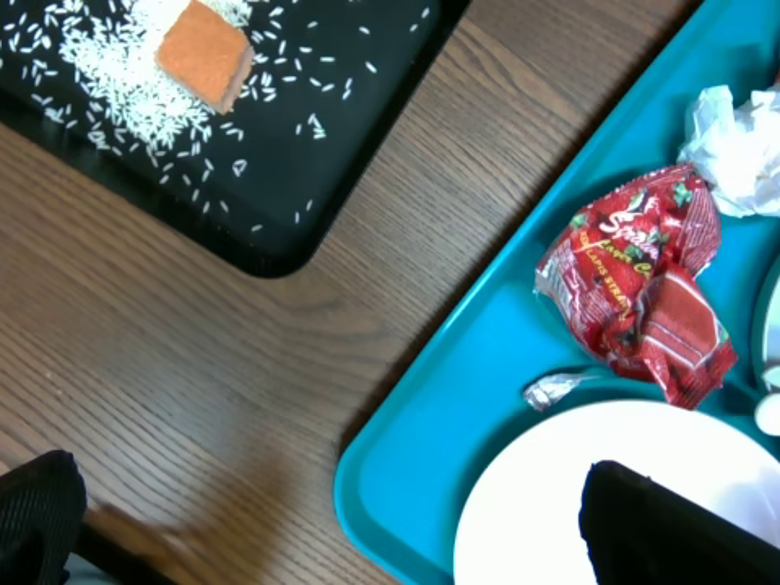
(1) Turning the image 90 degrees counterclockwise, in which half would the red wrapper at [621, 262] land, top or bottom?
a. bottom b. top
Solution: b.
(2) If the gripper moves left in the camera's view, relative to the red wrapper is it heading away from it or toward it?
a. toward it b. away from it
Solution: b.
